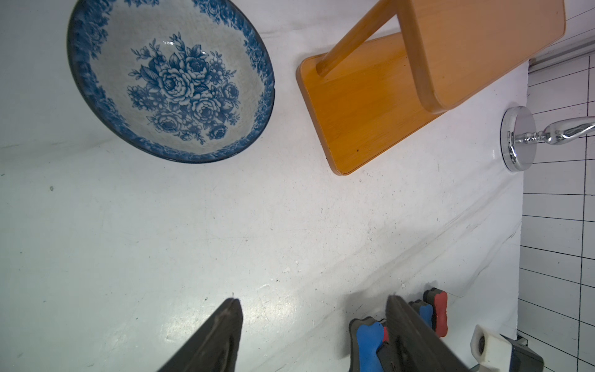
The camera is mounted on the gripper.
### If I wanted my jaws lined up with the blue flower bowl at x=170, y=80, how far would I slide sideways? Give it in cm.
Estimate: 11.5 cm left.

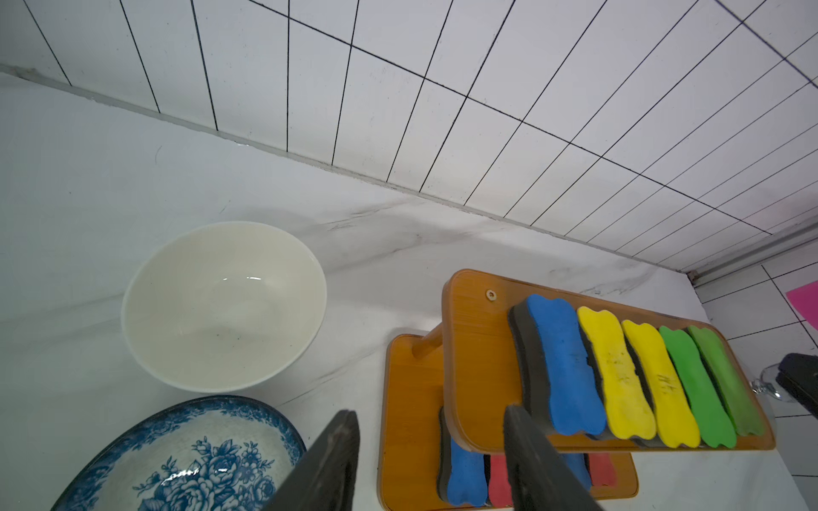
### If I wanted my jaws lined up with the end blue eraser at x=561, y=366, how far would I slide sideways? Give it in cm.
Estimate: 7.4 cm right.

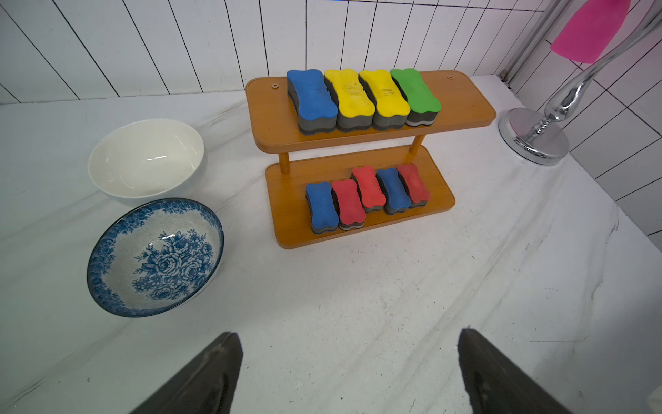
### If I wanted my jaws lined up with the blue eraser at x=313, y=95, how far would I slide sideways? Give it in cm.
Estimate: 2.8 cm left.

